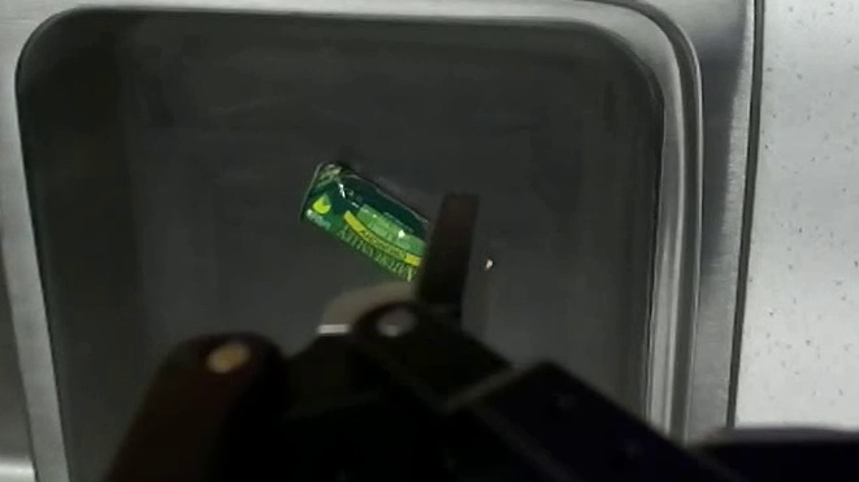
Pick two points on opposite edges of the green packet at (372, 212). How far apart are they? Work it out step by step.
Actual size ≈ 4.6 cm
Opposite edges: (351, 247), (385, 192)
Size in the image = √((385 - 351)² + (247 - 192)²) = 65 px
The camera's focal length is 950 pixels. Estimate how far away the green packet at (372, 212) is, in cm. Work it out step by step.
Distance from the camera = focal length · actual size / size in the image = 950 · 4.6 / 65 = 67.2 cm
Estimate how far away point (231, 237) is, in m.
0.681
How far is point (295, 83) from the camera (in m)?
0.642
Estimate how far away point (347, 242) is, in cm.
67.6
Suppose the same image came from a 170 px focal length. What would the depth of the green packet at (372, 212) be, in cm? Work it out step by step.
Distance from the camera = focal length · actual size / size in the image = 170 · 4.6 / 65 = 12.0 cm
